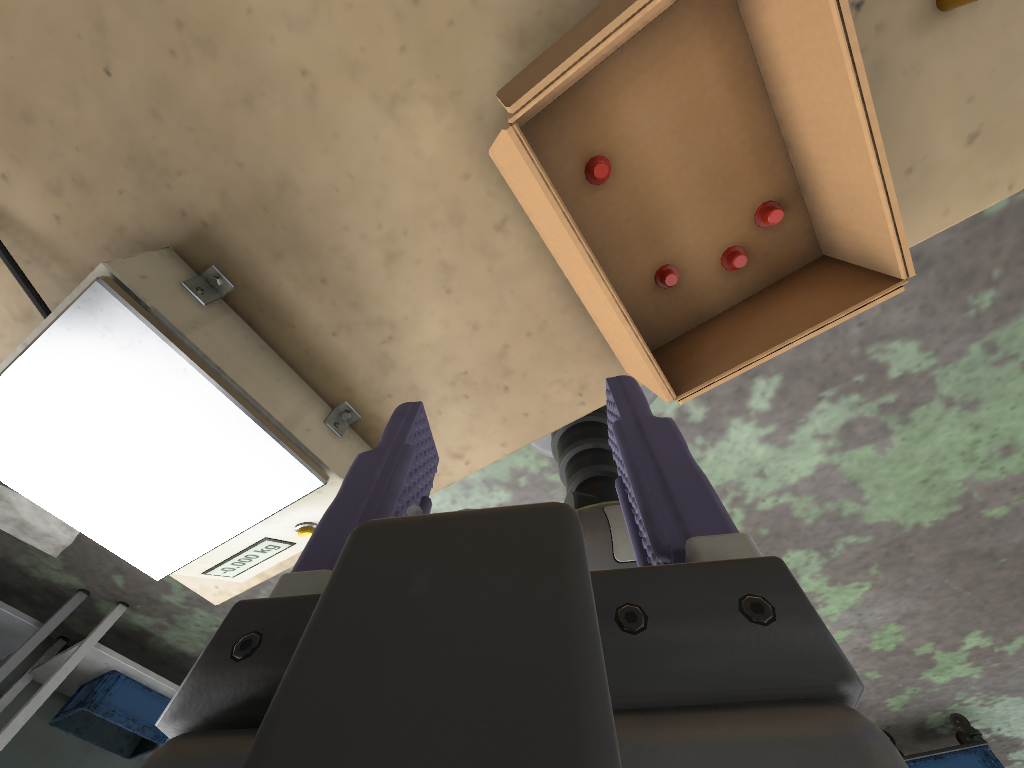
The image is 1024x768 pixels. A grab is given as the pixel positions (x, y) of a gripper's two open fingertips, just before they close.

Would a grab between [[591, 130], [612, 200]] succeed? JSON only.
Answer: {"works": true}

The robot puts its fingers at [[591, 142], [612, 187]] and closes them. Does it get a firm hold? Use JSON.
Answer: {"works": true}

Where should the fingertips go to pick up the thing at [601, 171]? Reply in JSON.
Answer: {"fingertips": [[588, 138], [612, 193]]}

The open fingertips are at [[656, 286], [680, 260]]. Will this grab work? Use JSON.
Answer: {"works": false, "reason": "blocked"}

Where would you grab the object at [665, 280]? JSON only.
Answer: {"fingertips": [[652, 254], [679, 296]]}

